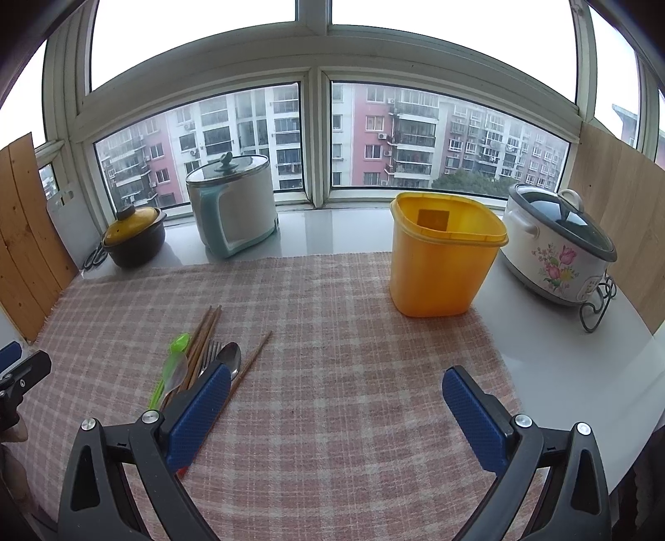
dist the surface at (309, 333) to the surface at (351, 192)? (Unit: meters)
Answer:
about 0.43 m
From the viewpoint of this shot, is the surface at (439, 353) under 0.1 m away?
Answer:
no
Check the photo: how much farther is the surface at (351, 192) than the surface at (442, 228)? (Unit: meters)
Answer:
about 0.27 m
